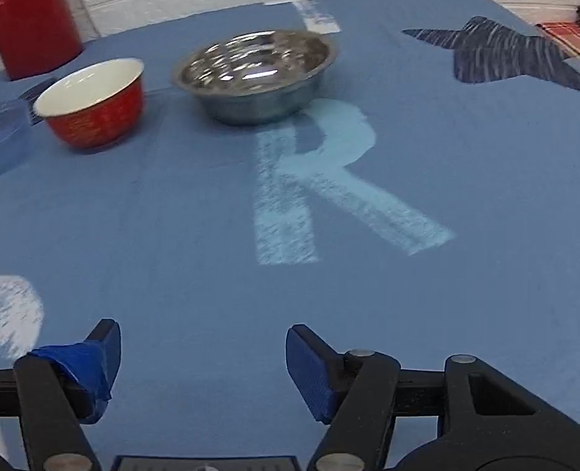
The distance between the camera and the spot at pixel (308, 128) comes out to 14.6 inches.
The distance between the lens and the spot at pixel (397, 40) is 19.5 inches.
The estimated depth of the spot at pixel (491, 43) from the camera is 18.3 inches.
